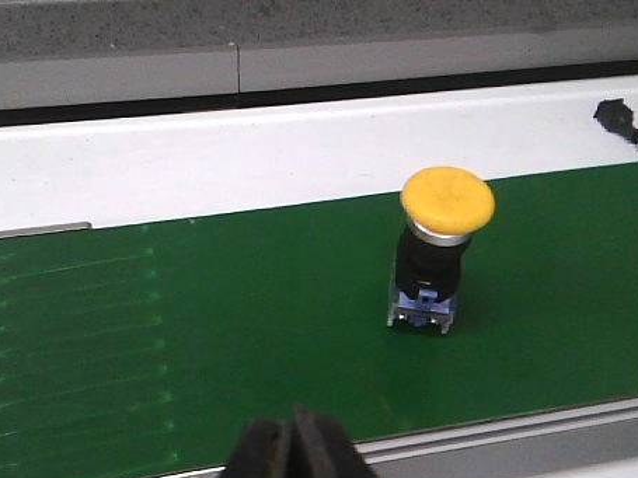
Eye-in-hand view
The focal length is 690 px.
Question: With the gripper opened to 0.06 meters, will the yellow button seen at column 446, row 199 fit between the fingers? (Y/N)
Answer: Y.

Question: camera to the yellow button seen at column 446, row 199 distance pls
I need it in metres. Digits only.
Answer: 0.273

